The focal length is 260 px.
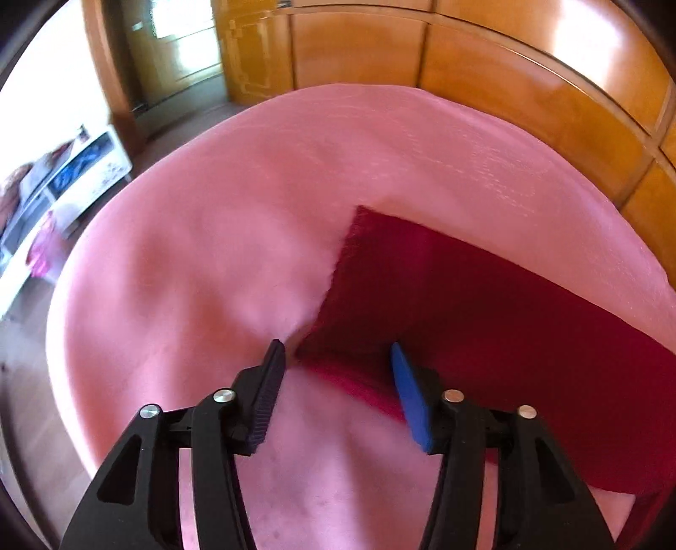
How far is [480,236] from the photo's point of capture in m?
0.140

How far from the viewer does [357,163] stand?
0.540 feet

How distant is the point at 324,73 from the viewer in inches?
17.64

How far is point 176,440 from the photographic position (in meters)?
0.059

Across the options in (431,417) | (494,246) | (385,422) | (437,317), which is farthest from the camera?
(494,246)

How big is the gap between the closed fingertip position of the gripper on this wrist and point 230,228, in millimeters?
89

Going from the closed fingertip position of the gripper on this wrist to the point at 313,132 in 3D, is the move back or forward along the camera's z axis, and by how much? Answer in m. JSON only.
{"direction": "forward", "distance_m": 0.051}

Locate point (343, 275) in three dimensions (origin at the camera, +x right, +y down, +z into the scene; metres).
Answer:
(0.002, -0.003, 0.123)

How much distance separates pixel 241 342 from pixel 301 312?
31 millimetres

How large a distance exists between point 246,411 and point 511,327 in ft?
0.412

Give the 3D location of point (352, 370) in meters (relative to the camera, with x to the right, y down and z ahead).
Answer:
(0.006, 0.037, 0.102)

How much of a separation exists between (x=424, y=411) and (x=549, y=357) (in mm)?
96

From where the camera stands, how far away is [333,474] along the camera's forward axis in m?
0.081

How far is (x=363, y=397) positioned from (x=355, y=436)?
0.056 feet

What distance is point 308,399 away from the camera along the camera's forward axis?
3.83 inches

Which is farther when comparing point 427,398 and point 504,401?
point 504,401

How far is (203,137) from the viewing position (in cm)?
18.0

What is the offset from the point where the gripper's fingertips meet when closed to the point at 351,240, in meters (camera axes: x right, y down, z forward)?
(0.007, -0.056, 0.002)

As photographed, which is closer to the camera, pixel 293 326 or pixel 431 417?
pixel 431 417

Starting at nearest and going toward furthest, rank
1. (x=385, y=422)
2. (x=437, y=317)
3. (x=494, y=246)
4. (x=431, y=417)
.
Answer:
(x=431, y=417) → (x=385, y=422) → (x=437, y=317) → (x=494, y=246)

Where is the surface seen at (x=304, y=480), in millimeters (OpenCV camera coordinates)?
(-13, 78, 79)

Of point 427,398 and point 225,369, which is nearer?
point 427,398

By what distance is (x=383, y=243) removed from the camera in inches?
5.20

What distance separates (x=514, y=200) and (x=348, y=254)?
14.5 centimetres

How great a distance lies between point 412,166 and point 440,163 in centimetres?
2.6

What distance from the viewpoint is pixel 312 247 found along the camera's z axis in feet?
0.430

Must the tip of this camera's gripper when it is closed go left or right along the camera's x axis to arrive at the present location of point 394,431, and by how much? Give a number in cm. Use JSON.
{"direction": "right", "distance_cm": 2.3}
